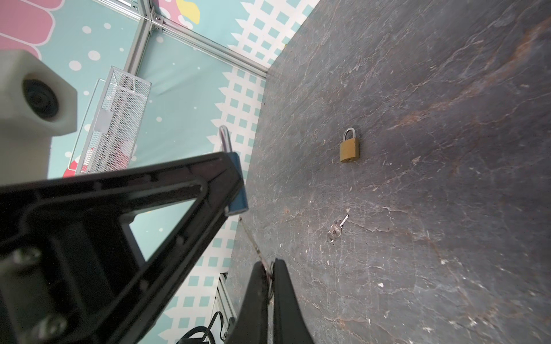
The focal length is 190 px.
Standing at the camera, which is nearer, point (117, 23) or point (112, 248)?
point (112, 248)

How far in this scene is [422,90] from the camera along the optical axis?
18.6 centimetres

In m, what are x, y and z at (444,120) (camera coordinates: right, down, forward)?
(0.147, -0.035, 0.163)

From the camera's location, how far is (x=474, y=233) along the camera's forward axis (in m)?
0.132

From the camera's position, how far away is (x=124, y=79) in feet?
1.550

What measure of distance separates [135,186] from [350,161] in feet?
0.766

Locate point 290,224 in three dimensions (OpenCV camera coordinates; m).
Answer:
(0.035, 0.099, 0.341)

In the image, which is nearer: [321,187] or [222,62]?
[321,187]

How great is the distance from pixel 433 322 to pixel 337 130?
0.703 ft

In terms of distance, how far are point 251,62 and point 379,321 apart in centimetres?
78.4

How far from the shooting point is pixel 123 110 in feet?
1.552

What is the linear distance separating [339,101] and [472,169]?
18.7 cm

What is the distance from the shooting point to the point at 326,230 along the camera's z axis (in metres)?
0.258

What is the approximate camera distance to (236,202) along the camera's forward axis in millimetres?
85

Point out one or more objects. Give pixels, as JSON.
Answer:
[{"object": "key", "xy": [253, 242]}]

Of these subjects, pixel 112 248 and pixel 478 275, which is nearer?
pixel 112 248

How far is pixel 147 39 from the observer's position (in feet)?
2.038

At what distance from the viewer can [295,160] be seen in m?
0.377
